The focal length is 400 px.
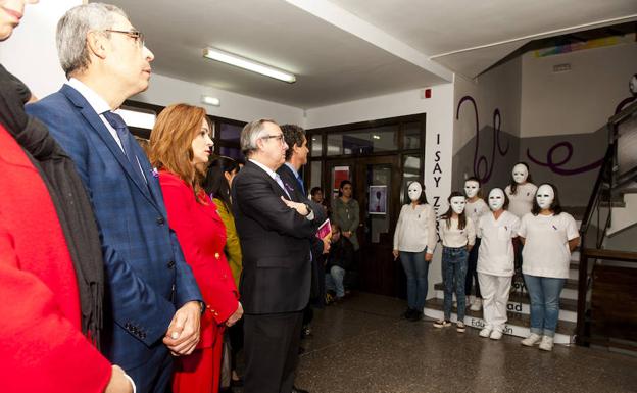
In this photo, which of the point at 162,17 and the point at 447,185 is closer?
the point at 162,17

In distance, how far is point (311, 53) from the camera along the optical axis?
4.62m

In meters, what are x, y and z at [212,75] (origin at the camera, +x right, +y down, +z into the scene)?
(-1.41, -1.62, 5.39)

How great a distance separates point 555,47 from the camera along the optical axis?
7504 mm

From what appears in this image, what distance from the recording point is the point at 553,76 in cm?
751

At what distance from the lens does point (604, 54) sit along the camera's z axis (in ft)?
23.1

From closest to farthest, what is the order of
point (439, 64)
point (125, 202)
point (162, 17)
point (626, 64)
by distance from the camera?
point (125, 202) < point (162, 17) < point (439, 64) < point (626, 64)

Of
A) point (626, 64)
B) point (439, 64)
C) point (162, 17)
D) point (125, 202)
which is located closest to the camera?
point (125, 202)

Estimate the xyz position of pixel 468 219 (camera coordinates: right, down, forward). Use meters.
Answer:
(1.71, 0.27, 4.60)

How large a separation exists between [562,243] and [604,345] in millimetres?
1077

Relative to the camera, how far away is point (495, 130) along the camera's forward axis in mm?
6688

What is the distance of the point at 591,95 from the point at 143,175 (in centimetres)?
820

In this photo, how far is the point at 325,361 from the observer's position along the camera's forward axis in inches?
134

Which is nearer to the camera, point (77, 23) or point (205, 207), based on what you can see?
point (77, 23)

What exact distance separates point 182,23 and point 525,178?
4.40 meters

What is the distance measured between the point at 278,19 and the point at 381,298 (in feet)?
13.3

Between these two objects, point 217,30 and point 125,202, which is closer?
point 125,202

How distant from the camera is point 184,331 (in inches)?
41.4

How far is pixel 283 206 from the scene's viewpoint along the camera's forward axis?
187 centimetres

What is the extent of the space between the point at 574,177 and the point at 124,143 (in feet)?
26.5

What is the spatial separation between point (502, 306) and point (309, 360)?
7.08 ft

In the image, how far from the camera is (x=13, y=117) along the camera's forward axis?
2.09ft

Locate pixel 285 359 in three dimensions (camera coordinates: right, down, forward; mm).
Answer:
(-159, 785, 1937)
